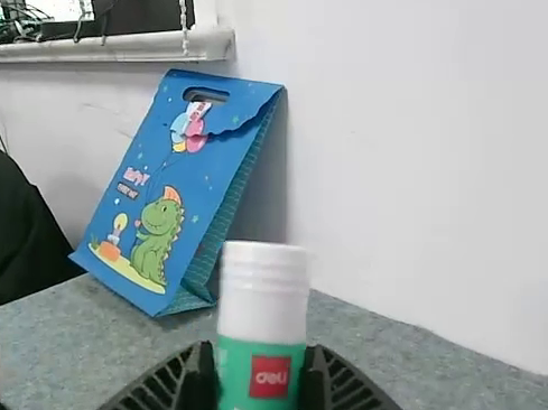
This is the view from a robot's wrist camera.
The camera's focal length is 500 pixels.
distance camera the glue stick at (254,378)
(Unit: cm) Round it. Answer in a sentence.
Relative to the camera, the glue stick at (254,378) sits at a depth of 12 cm.
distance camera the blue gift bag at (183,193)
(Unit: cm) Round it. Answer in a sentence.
The blue gift bag at (183,193) has a depth from the camera of 53 cm.
